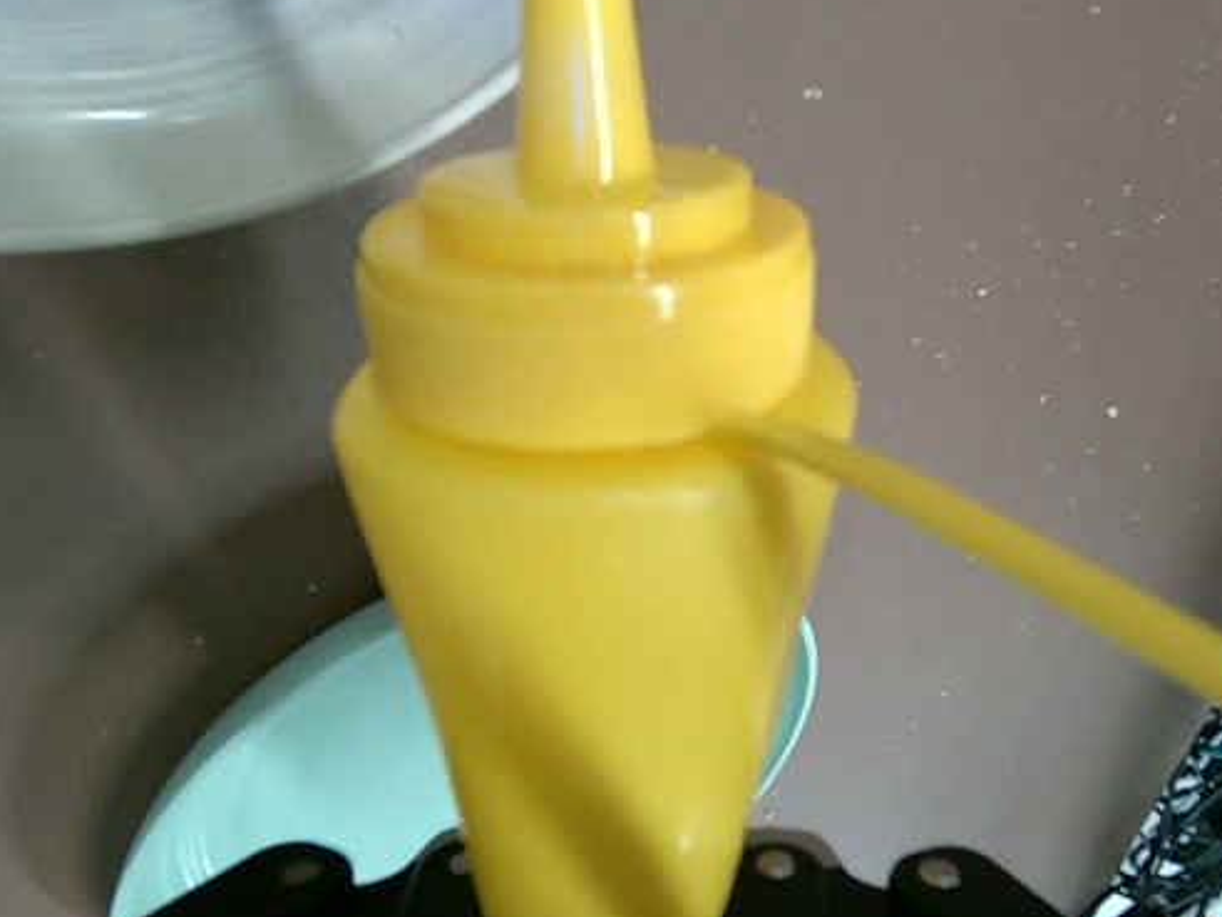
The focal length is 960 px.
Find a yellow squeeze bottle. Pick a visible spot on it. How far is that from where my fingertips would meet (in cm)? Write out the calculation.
Where the fingertips would meet: at (645, 791), depth ≈ 16.4 cm
Yellow squeeze bottle: at (589, 294), depth ≈ 6.9 cm
Ahead = object depth - fingertip depth = 6.9 - 16.4 = -9.5 cm
Right of the fingertips ≈ 0.2 cm
Down from the fingertips ≈ -7.0 cm
Distance = √(ahead² + right² + down²) = √((-9.5)² + 0.2² + (-7.0)²) = 11.8 cm
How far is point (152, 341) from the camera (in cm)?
17.0
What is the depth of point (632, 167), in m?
0.074
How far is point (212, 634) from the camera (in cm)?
21.1
